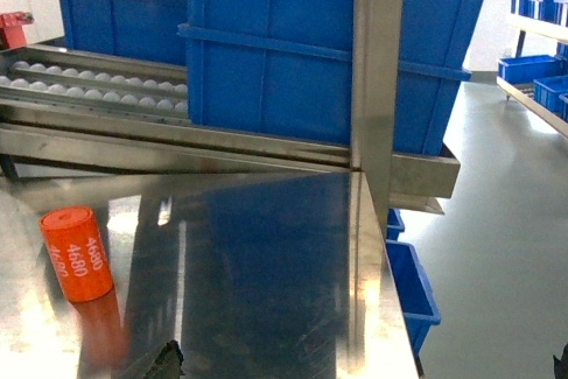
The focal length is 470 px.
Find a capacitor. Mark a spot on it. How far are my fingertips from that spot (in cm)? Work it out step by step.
Where the fingertips would meet: pixel (366, 352), depth ≈ 10.1 cm
Capacitor: pixel (78, 253), depth ≈ 43.6 cm
Ahead = object depth - fingertip depth = 43.6 - 10.1 = 33.5 cm
Right of the fingertips ≈ -24.1 cm
Down from the fingertips ≈ -1.7 cm
Total distance = sqrt(ahead^2 + right^2 + down^2) = sqrt(33.5^2 + (-24.1)^2 + (-1.7)^2) = 41.3 cm
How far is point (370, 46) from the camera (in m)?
0.671
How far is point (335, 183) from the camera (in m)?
0.736
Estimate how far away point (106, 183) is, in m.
0.736
